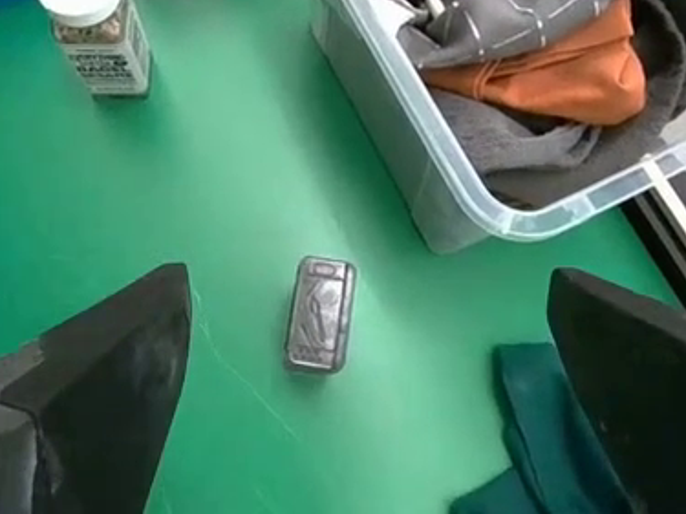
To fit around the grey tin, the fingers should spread 3.1 cm.
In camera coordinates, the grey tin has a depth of 30.9 cm.
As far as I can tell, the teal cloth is 35.8 cm from the camera.
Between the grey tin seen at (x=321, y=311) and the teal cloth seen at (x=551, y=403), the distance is 16.2 cm.
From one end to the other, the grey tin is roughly 5.9 cm.
